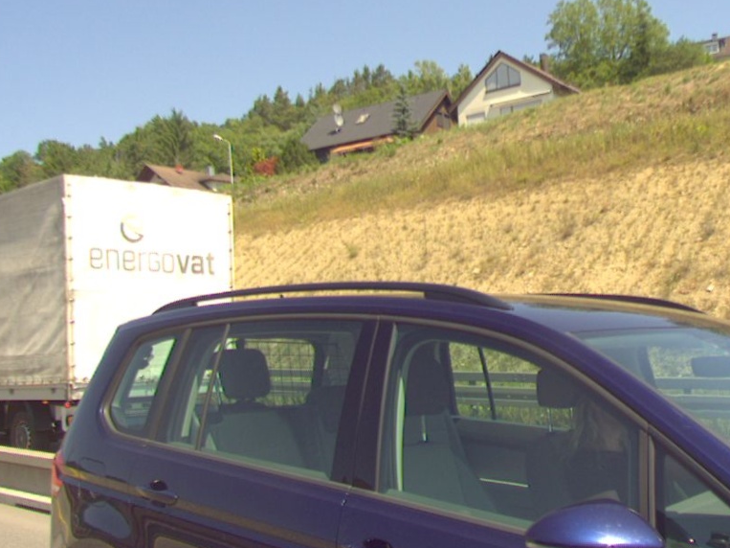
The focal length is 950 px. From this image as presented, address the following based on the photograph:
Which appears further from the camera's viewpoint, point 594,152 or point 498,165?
point 498,165

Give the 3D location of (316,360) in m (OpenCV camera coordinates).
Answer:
(-0.14, 0.25, 2.84)

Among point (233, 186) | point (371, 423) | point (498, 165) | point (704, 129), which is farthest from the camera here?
point (498, 165)

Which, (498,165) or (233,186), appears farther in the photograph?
(498,165)

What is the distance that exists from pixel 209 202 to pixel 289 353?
8.84 metres

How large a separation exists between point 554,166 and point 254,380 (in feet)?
86.5

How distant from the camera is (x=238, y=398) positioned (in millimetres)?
4621

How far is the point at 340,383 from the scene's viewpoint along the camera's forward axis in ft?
9.16

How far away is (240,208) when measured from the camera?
11.8 meters

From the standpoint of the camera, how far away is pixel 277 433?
480cm

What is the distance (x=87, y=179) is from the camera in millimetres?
10695

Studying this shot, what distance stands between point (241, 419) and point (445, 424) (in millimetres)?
1094

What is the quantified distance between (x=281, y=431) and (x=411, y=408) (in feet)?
3.44

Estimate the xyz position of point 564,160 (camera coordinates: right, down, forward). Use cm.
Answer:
(637, -348, 2993)

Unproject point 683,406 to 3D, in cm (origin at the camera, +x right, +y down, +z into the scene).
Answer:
(115, 46, 334)

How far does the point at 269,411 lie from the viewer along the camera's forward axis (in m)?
4.76

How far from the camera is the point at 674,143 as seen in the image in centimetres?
2703

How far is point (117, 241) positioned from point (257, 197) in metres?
2.01

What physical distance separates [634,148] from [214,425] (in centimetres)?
2551

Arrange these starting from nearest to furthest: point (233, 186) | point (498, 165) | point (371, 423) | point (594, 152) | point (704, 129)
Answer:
point (371, 423) < point (233, 186) < point (704, 129) < point (594, 152) < point (498, 165)

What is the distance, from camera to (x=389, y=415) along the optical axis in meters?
4.12

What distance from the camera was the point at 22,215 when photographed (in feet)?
39.0
